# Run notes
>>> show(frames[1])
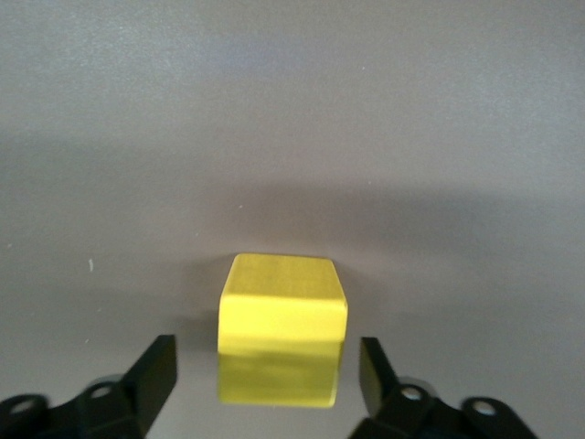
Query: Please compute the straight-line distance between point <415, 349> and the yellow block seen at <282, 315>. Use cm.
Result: Around 10.3 cm.
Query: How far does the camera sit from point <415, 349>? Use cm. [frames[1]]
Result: Around 19.9 cm.
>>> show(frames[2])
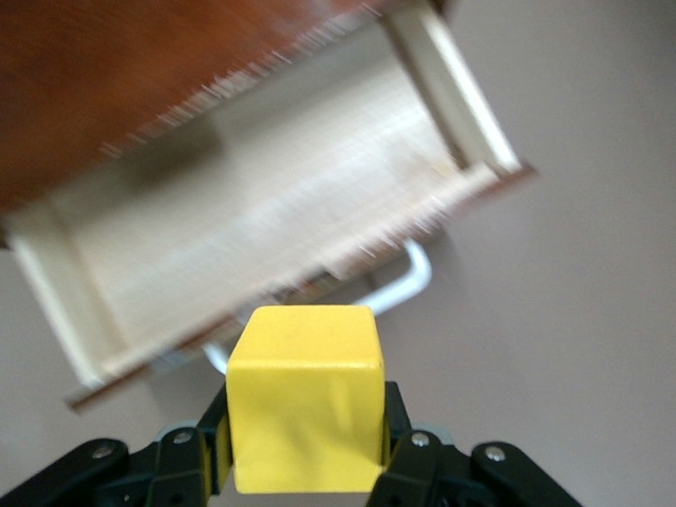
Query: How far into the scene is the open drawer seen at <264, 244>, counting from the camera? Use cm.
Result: Around 31.7 cm.
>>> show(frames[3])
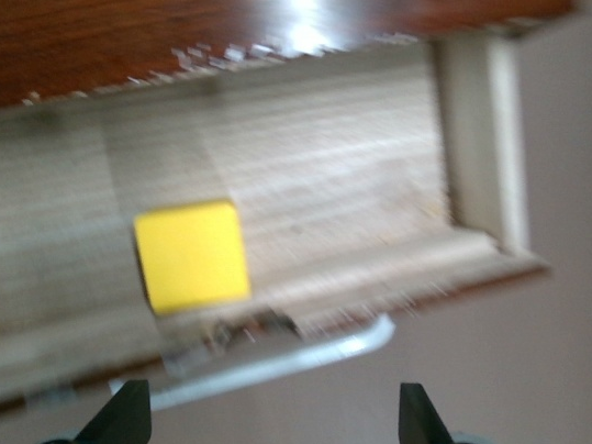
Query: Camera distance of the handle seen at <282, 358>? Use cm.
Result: About 25.1 cm from the camera.
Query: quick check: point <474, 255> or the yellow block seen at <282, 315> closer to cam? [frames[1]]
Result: It looks like the yellow block seen at <282, 315> is nearer.
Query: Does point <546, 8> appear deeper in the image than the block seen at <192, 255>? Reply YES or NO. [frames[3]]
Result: NO
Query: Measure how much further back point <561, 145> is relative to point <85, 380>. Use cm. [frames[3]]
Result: Something like 24.1 cm.
